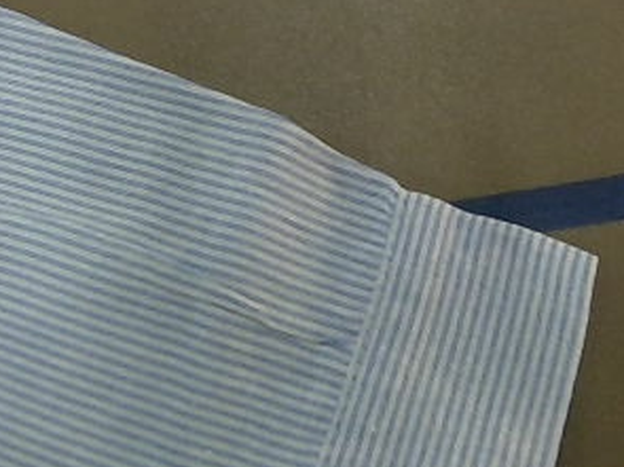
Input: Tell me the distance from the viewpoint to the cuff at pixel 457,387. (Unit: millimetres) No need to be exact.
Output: 201 mm
